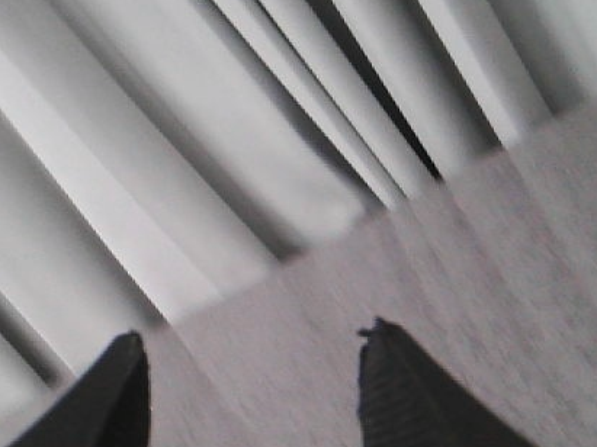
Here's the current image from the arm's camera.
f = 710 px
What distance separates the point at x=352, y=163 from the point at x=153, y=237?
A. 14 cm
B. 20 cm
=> B. 20 cm
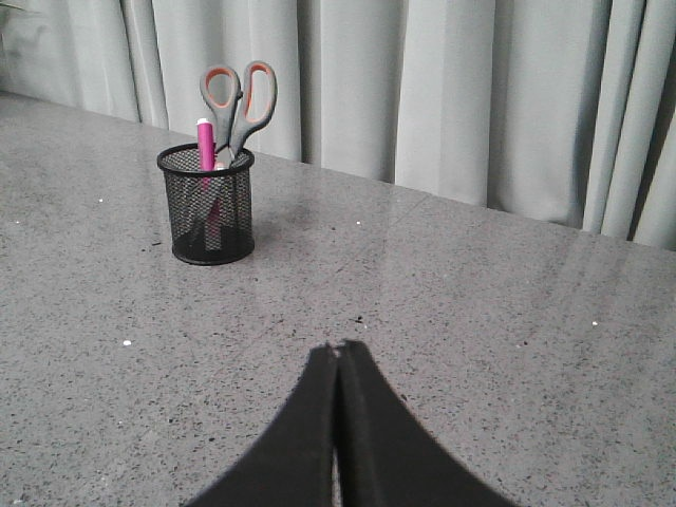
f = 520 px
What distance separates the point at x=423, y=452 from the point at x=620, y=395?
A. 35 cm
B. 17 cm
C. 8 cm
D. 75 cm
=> A. 35 cm
